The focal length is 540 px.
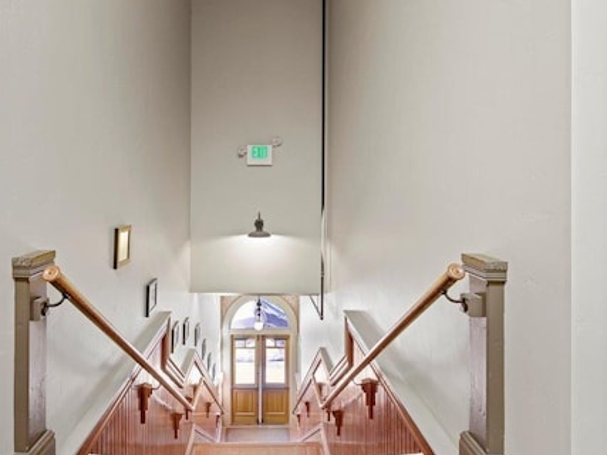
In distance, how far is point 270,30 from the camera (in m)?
5.23

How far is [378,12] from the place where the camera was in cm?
304

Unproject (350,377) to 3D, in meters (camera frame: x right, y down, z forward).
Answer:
(0.26, 0.86, 3.16)

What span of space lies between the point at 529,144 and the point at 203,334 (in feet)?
20.6

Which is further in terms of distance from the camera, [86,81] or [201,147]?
[201,147]

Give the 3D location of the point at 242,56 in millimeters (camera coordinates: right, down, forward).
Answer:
(-611, -1707, 5214)

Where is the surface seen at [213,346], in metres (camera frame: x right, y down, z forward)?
(-1.46, 1.91, 8.65)

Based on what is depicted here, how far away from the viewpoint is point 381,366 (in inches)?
113

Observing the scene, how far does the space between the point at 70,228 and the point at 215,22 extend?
3798 millimetres

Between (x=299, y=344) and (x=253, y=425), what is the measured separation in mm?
1820

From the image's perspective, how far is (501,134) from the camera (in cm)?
152

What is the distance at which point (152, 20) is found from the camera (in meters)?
3.40

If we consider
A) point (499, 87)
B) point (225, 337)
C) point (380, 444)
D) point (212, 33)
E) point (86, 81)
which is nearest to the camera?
point (499, 87)

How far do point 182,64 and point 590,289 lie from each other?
4196 mm

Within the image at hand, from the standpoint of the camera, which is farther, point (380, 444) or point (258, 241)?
point (258, 241)

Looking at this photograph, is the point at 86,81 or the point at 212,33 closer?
the point at 86,81

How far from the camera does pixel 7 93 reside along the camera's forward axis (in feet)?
4.70

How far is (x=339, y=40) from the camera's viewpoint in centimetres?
459

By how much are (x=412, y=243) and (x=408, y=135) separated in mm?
486

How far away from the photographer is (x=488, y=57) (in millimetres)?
1594

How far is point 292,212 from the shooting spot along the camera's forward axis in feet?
17.7

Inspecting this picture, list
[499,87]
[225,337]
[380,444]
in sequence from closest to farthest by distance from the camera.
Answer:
[499,87] → [380,444] → [225,337]

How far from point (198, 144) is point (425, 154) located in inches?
136
